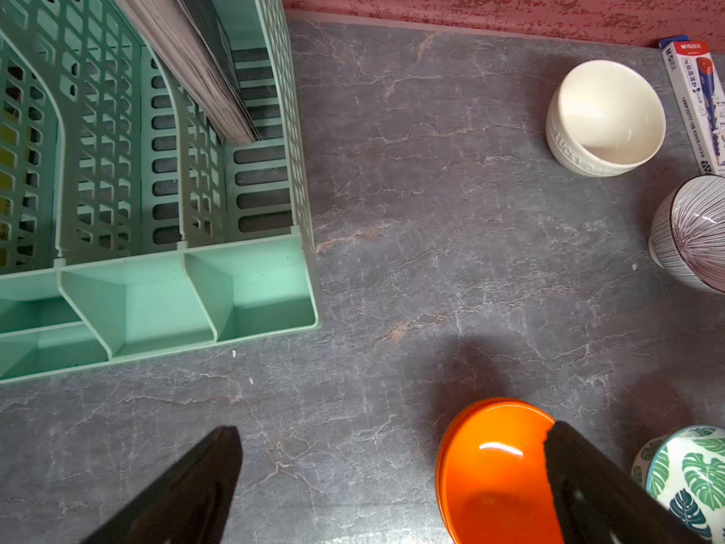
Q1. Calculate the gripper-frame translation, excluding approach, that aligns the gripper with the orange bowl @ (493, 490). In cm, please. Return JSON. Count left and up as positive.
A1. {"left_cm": -8.8, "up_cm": -20.0}

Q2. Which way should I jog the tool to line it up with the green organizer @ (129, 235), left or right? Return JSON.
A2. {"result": "left"}

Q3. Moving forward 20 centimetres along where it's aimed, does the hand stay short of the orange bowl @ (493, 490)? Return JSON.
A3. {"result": false}

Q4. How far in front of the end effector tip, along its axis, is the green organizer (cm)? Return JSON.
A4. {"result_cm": 21.1}

